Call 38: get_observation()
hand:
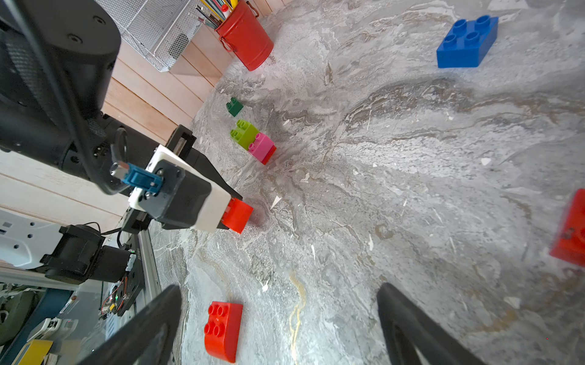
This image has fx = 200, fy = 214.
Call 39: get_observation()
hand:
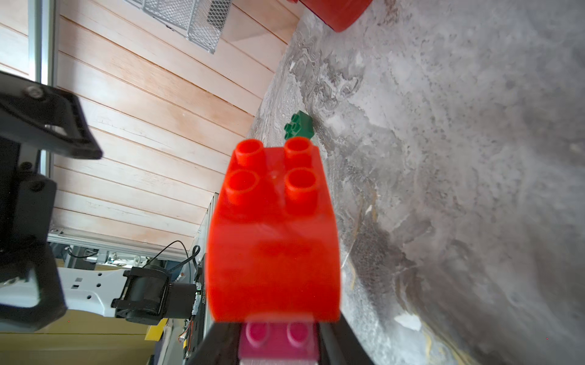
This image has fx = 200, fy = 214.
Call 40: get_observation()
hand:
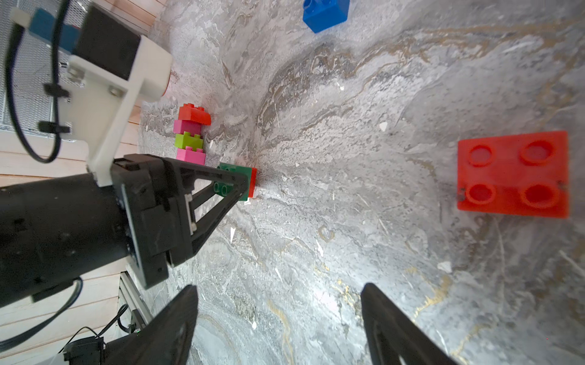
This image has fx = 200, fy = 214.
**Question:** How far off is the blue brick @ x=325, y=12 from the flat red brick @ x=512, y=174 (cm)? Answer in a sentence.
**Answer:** Measured in 3D, the distance from the flat red brick @ x=512, y=174 to the blue brick @ x=325, y=12 is 15.8 centimeters.

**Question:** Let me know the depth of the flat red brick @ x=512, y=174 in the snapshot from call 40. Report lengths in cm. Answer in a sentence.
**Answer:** The scene depth at the flat red brick @ x=512, y=174 in the snapshot from call 40 is 8.6 centimeters.

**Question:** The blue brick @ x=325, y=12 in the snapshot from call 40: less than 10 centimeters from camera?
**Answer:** no

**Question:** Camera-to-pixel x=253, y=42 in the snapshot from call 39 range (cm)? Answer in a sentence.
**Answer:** Measured from the camera, pixel x=253, y=42 in the snapshot from call 39 is 47.6 centimeters away.

